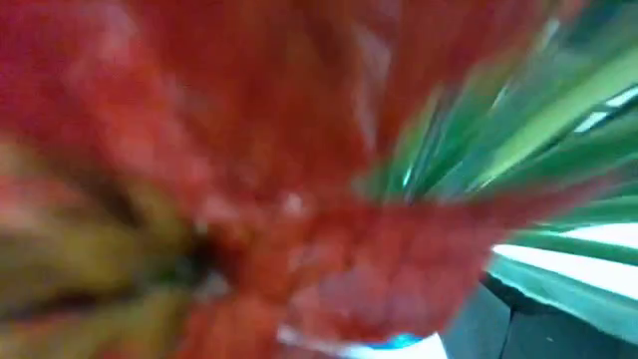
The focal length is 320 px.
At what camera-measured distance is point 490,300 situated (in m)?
0.065

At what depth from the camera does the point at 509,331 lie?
0.060 metres

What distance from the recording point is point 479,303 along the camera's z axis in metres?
0.069

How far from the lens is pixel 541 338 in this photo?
0.171 ft

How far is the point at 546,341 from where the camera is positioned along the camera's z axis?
0.051 metres
